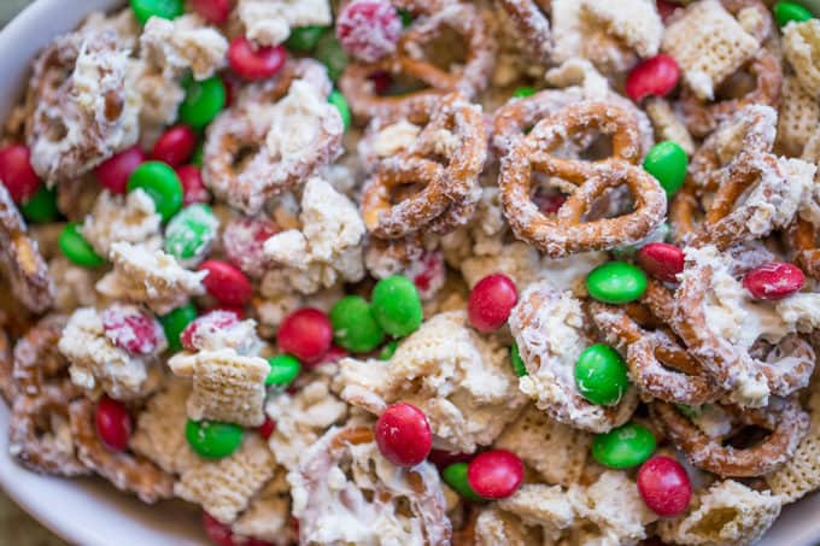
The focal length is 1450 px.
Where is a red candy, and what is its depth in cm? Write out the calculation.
Location: (774, 281)
Edges: (743, 285), (804, 276)
Size in the image = sqrt((804 - 743)^2 + (285 - 276)^2) = 62 px
Actual size: about 1.3 cm
Distance from the camera = focal length * actual size / size in the image = 1450 * 1.3 / 62 = 30.4 cm
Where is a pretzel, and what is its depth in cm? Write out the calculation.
Location: (586, 182)
Edges: (501, 191), (656, 180)
Size in the image = sqrt((656 - 501)^2 + (191 - 180)^2) = 155 px
Actual size: about 3.3 cm
Distance from the camera = focal length * actual size / size in the image = 1450 * 3.3 / 155 = 30.9 cm
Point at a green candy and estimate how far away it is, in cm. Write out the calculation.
Location: (624, 446)
Edges: (592, 453), (654, 440)
Size in the image = sqrt((654 - 592)^2 + (453 - 440)^2) = 63 px
Actual size: about 1.4 cm
Distance from the camera = focal length * actual size / size in the image = 1450 * 1.4 / 63 = 32.2 cm
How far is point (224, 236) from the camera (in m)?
0.34
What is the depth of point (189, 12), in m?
0.34
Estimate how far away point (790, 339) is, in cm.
31.1
